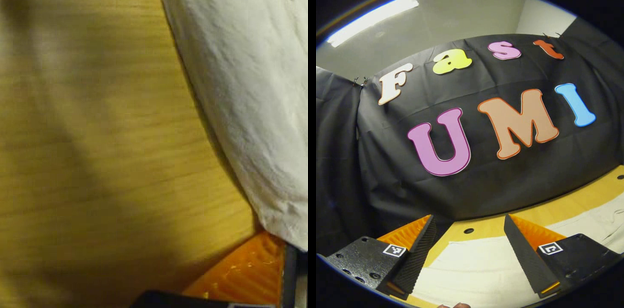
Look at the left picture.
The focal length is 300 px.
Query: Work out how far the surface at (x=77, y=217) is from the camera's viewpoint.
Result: 9.4 centimetres
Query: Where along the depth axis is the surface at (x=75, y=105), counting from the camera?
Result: 9.2 centimetres
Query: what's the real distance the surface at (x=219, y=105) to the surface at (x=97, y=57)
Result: 4.8 centimetres
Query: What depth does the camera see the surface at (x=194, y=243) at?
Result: 11.1 centimetres
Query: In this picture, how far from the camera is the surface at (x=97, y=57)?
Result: 9.2 centimetres
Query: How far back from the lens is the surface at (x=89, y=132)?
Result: 9.4 centimetres
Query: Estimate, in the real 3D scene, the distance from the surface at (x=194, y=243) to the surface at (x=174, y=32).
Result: 8.9 centimetres
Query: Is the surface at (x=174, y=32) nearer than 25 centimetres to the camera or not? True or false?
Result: true
